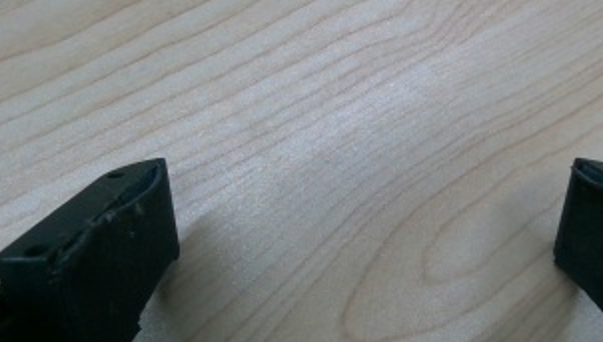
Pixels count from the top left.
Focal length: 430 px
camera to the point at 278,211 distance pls 4.1 inches
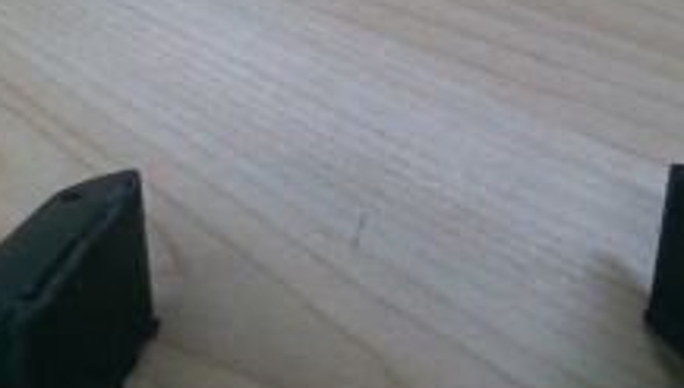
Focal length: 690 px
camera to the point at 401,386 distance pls 4.0 inches
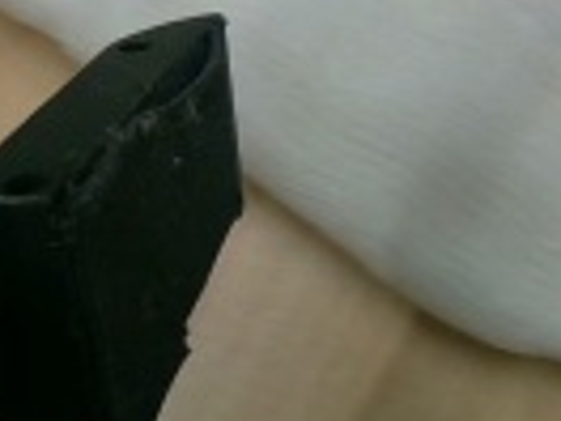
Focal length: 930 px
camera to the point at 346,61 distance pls 6.0 inches
